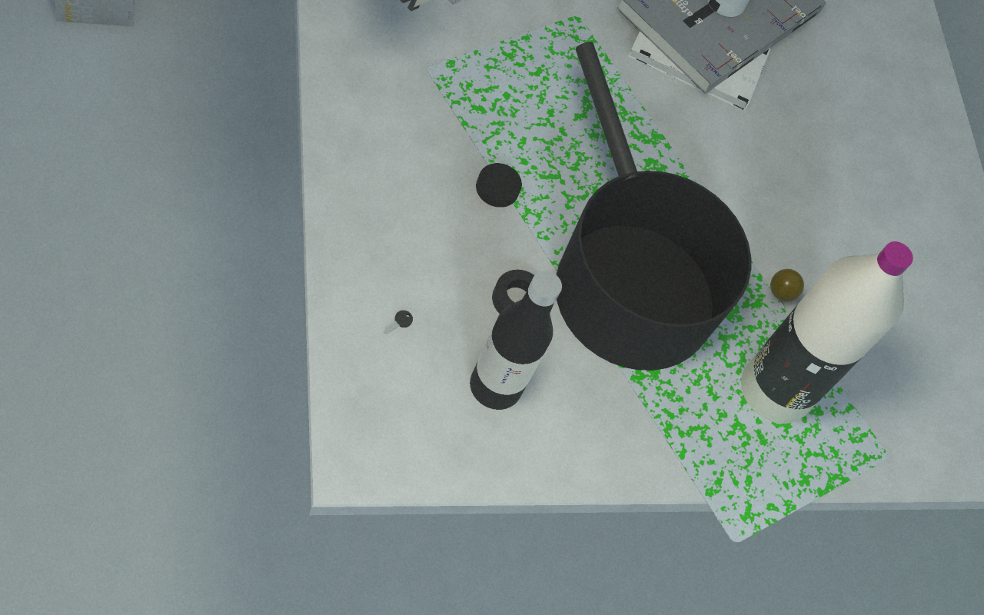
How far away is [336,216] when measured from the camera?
1.643 meters

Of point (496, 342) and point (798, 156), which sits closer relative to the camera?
point (496, 342)

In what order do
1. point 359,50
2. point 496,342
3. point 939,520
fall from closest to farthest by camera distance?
1. point 496,342
2. point 359,50
3. point 939,520

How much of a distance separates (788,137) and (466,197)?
44.9 centimetres

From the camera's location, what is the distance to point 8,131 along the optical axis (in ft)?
8.651

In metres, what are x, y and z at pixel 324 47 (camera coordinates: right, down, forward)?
(-0.206, -0.320, 1.754)

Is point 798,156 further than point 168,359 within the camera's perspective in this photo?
No

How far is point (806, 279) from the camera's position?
5.718 ft

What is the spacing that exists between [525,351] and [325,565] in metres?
1.050

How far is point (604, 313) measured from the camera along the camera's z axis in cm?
155.6

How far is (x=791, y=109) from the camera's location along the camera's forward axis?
1.868 meters

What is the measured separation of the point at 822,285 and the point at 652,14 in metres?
0.546

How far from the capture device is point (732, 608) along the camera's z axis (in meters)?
2.494

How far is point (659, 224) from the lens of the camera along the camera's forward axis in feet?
5.603

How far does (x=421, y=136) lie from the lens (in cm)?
172.2

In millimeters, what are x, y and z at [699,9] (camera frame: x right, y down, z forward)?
(271, -390, 1866)

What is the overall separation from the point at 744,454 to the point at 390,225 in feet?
1.580
